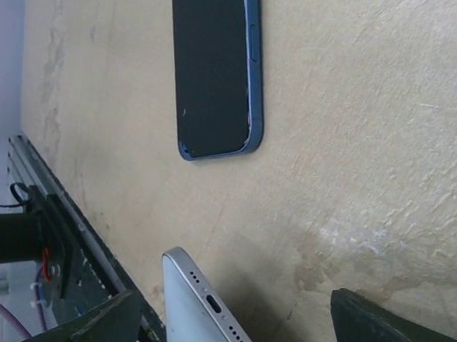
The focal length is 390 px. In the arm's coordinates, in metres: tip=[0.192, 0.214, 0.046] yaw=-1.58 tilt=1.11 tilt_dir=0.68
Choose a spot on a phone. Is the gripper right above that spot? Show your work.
Phone: pixel (215, 13)
Spot straight below the gripper: (301, 261)
Gap right in the image: about -0.053 m
Gap up in the image: about 0.123 m
Image right, in the arm's axes = (cos(yaw), sin(yaw)) = (cos(-1.58), sin(-1.58)) = (-0.009, -1.000)
Image up, in the arm's axes = (-sin(yaw), cos(yaw)) = (1.000, -0.009)
Move = gap right * image right + gap up * image up = -0.053 * (-0.009, -1.000) + 0.123 * (1.000, -0.009) = (0.123, 0.052) m
New position = tip + move = (0.192, 0.214) + (0.123, 0.052) = (0.315, 0.266) m
Distance to move = sqrt(0.123^2 + 0.052^2) = 0.134 m
Lined up (within 0.02 m)? 0.134 >= 0.02, so no
